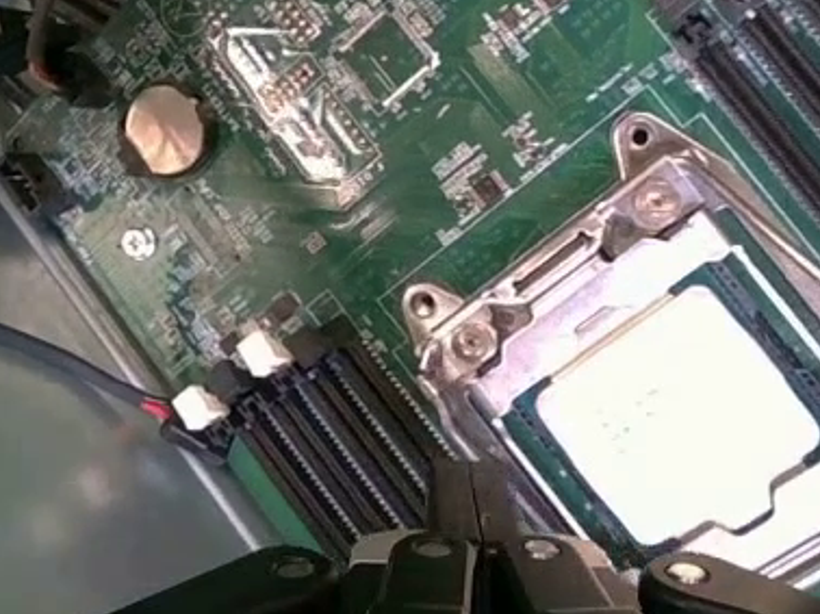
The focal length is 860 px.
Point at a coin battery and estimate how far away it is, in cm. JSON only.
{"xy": [161, 129], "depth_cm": 19.1}
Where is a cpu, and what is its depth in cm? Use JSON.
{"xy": [686, 406], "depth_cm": 16.4}
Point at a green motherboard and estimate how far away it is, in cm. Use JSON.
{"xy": [450, 9], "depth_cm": 17.5}
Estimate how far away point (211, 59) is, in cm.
19.1
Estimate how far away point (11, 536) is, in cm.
14.7
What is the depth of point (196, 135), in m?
0.189
